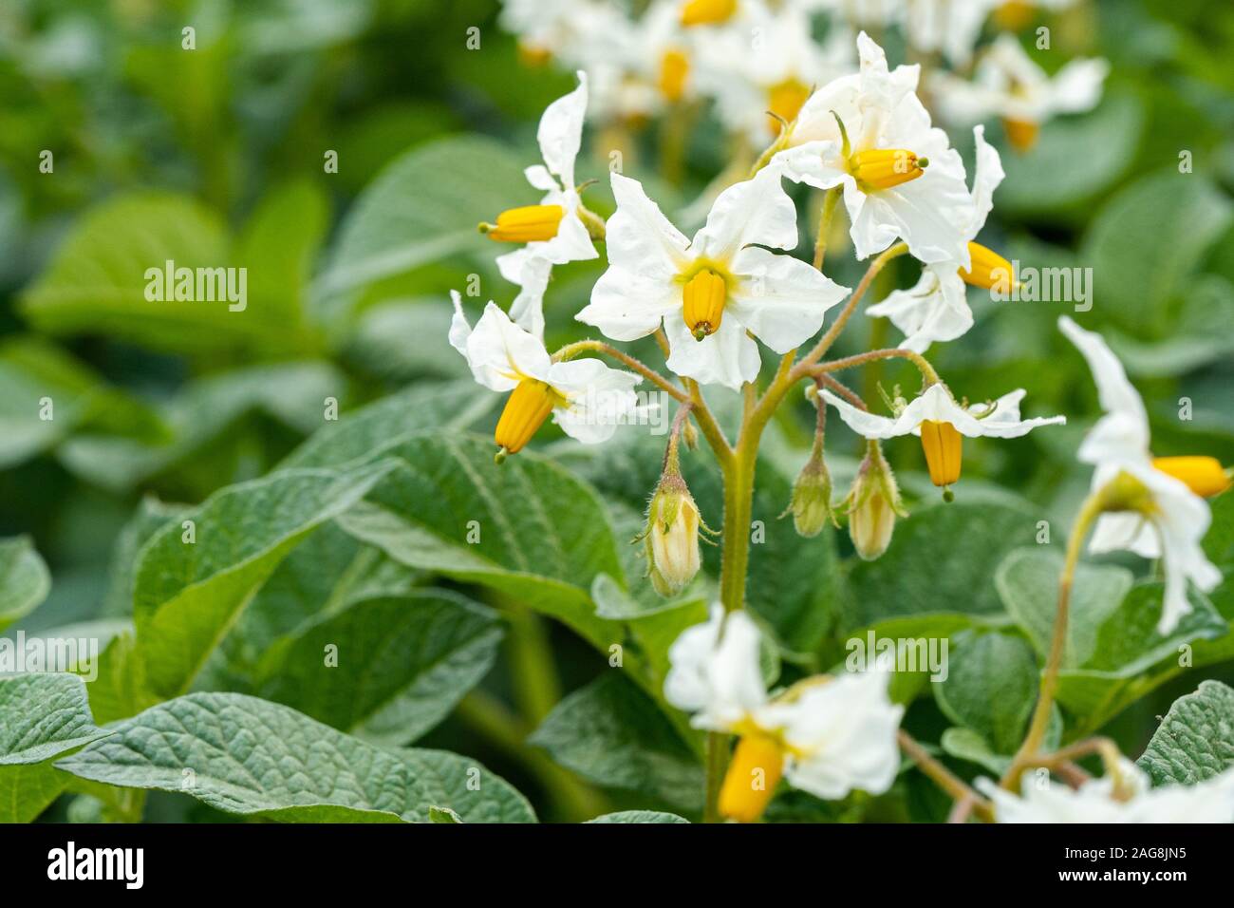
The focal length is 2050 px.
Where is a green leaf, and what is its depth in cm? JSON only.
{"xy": [287, 767], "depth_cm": 24.4}
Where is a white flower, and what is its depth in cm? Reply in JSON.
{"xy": [1163, 487], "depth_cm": 21.1}
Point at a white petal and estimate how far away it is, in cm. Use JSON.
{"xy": [1113, 401], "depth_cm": 21.3}
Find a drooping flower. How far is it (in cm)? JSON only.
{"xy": [711, 280], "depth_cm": 23.3}
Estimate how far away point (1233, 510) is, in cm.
27.8
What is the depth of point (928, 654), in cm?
27.9
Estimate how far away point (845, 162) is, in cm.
23.6
